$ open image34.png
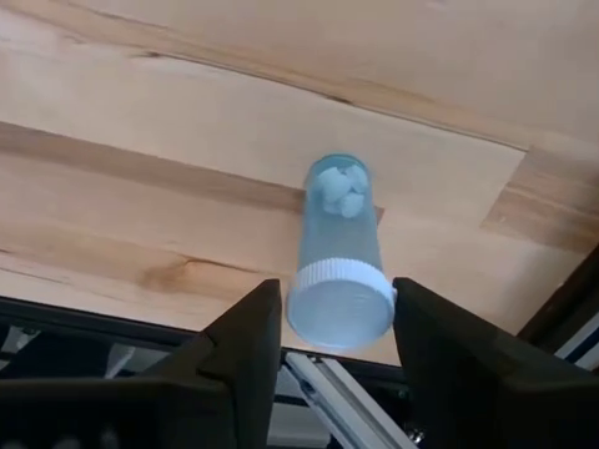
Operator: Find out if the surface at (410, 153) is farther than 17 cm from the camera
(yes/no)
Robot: No.
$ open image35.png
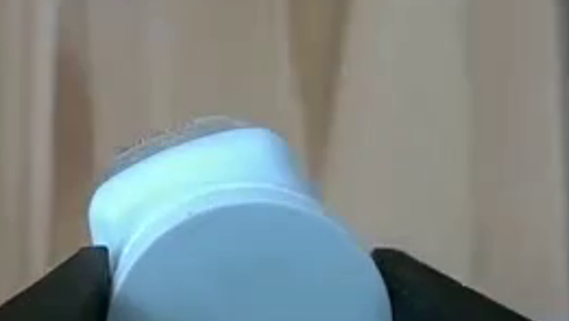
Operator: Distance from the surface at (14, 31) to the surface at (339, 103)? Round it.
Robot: 13 cm or so.
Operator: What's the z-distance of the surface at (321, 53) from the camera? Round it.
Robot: It's 30 cm away.
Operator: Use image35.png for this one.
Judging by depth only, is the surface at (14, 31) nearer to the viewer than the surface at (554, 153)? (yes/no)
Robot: Yes.
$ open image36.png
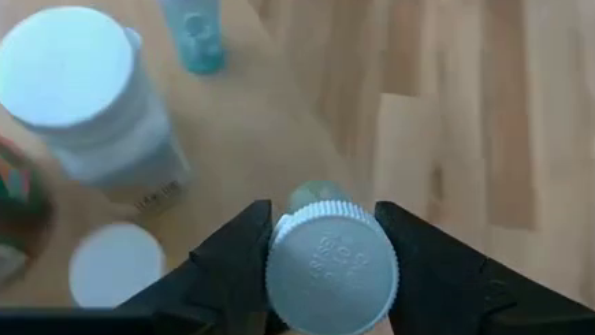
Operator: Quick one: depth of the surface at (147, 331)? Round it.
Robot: Approximately 3 cm.
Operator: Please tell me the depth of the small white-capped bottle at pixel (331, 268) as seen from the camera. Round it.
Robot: The depth is 9 cm.
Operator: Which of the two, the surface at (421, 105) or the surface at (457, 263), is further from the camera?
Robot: That's the surface at (421, 105).
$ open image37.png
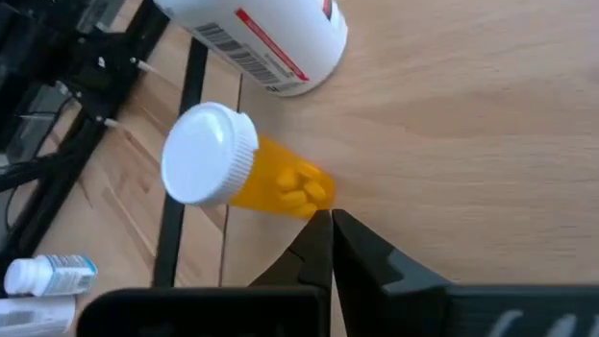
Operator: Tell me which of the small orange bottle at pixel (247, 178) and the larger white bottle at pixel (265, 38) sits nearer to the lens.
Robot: Pretty sure it's the small orange bottle.
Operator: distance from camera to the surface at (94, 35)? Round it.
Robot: I'd say 49 cm.
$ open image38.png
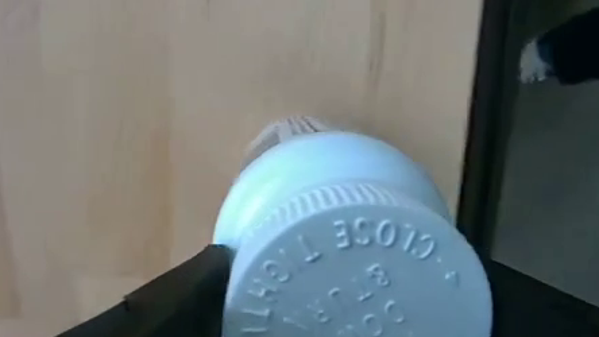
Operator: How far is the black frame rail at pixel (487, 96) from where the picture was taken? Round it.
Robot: It's about 21 cm away.
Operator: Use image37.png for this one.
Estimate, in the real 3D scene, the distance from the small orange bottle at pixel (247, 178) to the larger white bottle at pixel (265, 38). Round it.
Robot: Roughly 5 cm.
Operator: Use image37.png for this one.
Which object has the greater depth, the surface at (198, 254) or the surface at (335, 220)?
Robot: The surface at (198, 254) lies farther out.
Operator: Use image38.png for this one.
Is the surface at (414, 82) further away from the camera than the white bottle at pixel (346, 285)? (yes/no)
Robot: Yes.
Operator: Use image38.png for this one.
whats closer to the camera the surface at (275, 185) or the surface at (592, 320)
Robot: The surface at (592, 320) is closer to the camera.
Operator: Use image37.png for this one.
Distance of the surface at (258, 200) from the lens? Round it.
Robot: 10 cm or so.
